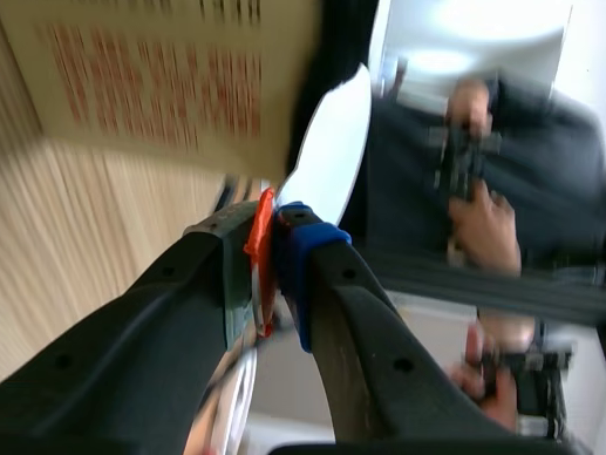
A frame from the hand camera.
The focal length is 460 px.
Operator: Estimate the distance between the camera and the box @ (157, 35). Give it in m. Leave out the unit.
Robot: 0.131
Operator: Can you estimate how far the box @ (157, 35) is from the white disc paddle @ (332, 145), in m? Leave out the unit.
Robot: 0.062
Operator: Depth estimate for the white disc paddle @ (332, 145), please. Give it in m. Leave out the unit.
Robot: 0.150
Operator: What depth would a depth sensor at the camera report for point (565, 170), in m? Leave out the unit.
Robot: 0.940
